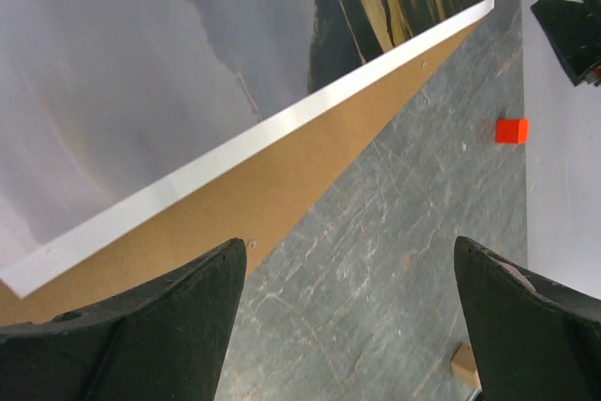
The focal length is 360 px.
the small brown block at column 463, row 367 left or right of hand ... right
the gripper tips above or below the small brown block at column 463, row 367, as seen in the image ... above
